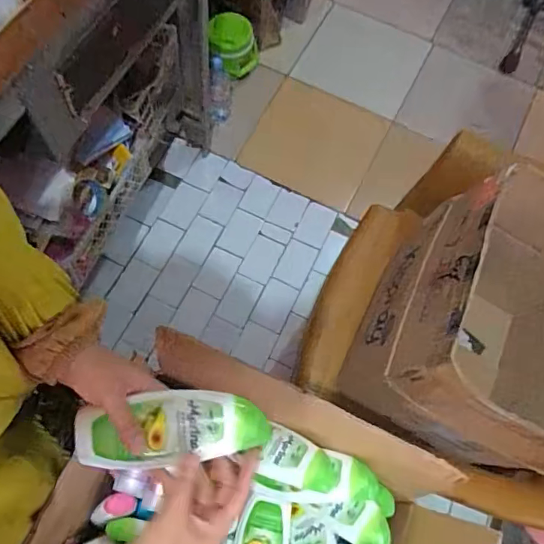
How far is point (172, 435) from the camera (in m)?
0.424
